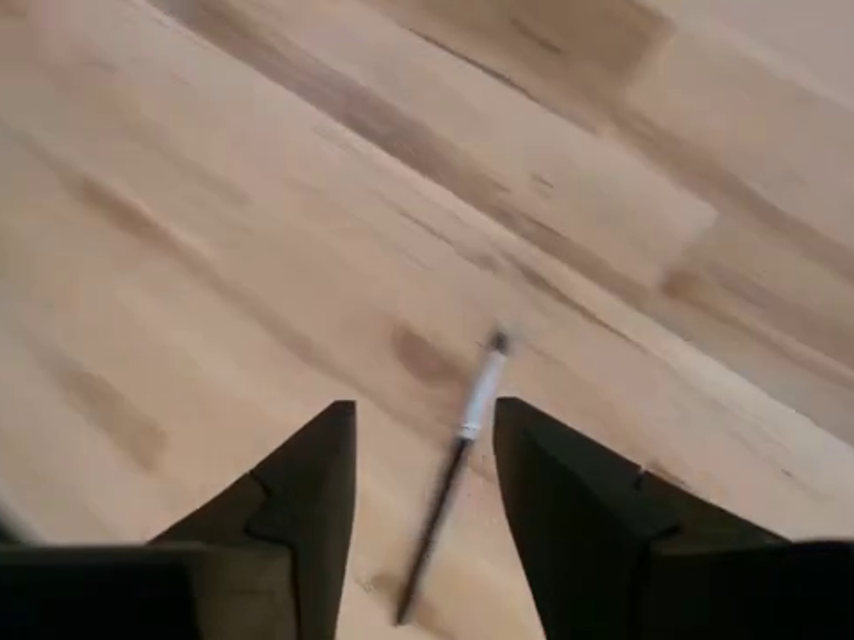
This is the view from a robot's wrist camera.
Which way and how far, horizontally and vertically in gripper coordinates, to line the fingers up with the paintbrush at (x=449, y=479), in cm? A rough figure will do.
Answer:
right: 2; down: 10
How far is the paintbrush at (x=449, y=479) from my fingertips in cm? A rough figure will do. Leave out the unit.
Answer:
15
